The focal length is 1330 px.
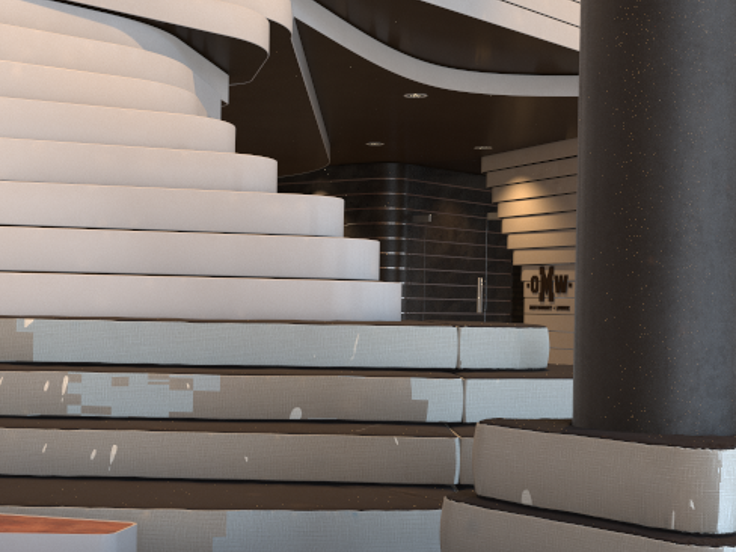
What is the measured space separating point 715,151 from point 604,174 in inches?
9.4

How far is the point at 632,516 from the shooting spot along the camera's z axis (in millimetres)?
2802

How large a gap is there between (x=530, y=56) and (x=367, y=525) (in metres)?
6.89

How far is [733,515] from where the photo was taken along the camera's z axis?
2717 millimetres

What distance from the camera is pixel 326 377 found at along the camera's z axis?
15.5 feet

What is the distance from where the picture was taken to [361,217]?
1633cm

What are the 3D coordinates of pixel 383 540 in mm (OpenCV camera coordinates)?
(46, 795, 4004)

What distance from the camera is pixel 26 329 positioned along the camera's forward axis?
475 centimetres

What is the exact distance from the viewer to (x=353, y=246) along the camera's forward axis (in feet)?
18.2

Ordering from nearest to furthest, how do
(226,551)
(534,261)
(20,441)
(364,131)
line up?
(226,551), (20,441), (364,131), (534,261)

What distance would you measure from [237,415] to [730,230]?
217 cm

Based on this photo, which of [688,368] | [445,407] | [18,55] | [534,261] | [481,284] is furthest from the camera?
[481,284]

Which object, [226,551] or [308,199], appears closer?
[226,551]

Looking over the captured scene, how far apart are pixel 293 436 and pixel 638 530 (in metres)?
1.83

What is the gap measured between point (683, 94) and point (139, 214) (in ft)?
9.19

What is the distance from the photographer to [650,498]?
9.07 feet

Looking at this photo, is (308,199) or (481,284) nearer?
(308,199)

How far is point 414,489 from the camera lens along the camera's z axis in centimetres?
441

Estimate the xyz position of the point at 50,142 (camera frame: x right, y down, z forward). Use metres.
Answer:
(-1.28, -0.54, 5.26)

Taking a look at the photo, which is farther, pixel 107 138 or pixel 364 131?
pixel 364 131

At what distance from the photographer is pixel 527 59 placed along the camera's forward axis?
1046cm

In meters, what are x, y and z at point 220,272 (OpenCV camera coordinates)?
(-0.59, -0.01, 5.32)

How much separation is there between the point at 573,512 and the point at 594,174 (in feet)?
2.48
